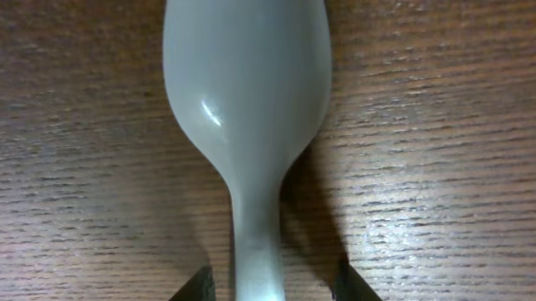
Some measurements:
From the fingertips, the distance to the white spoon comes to 7 centimetres.
